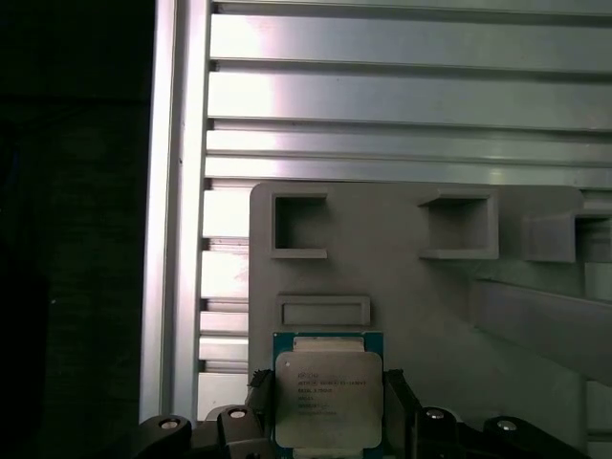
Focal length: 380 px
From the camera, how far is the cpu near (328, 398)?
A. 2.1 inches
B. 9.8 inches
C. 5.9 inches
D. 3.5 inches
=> C.
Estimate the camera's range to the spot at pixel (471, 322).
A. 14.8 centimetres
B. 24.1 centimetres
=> B.
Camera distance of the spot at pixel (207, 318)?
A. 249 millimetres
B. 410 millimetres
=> A.
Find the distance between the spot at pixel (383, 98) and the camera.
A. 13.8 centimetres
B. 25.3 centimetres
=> B.
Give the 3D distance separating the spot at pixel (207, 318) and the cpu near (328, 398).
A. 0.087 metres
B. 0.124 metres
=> B.
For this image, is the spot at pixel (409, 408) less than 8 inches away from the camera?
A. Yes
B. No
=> A.
